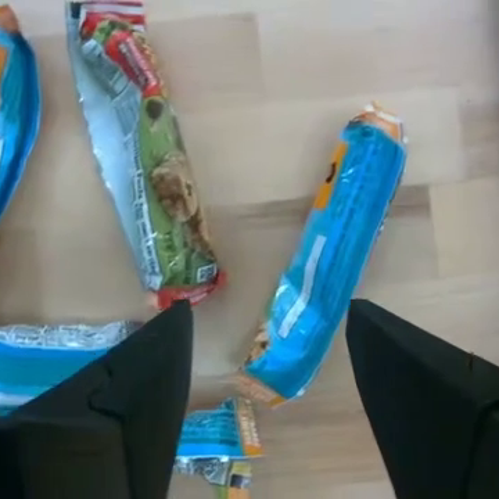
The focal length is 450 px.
From the end effector fingertips to the blue bar seen at (330, 270) it is 7.6 centimetres.
